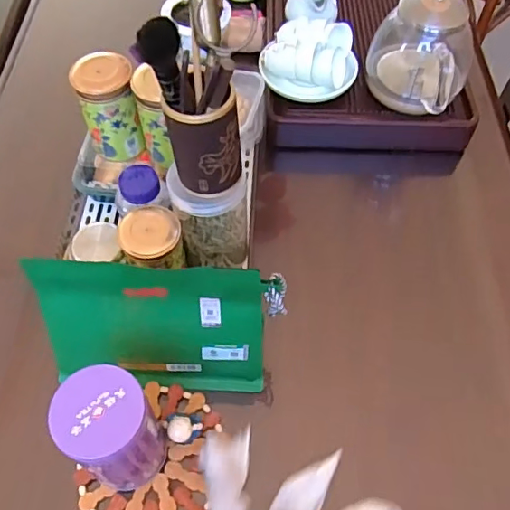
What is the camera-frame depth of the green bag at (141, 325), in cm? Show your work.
Opposite edges: (42, 318), (263, 330)
Actual size across the view ≈ 23.3 cm
Size in pixels = √((263 − 42)² + (330 − 318)²) = 221 px
Focal length ≈ 530 px
Depth = focal length × actual size / size in pixels = 530 × 23.3 / 221 = 55.9 cm
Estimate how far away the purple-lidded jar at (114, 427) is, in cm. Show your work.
Opposite edges: (75, 372), (134, 490)
Actual size across the view ≈ 12.6 cm
Size in pixels = √((134 − 75)² + (490 − 372)²) = 132 px
Depth = focal length × actual size / size in pixels = 530 × 12.6 / 132 = 50.6 cm
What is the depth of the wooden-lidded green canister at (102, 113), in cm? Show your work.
Opposite edges: (96, 51), (115, 162)
Actual size across the view ≈ 13.4 cm
Size in pixels = √((115 − 96)² + (162 − 51)²) = 113 px
Depth = focal length × actual size / size in pixels = 530 × 13.4 / 113 = 62.8 cm
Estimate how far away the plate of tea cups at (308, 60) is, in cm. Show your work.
Opposite edges: (258, 62), (358, 62)
Actual size across the view ≈ 14.8 cm
Size in pixels = 358 − 258 = 100 px
Depth = focal length × actual size / size in pixels = 530 × 14.8 / 100 = 78.4 cm
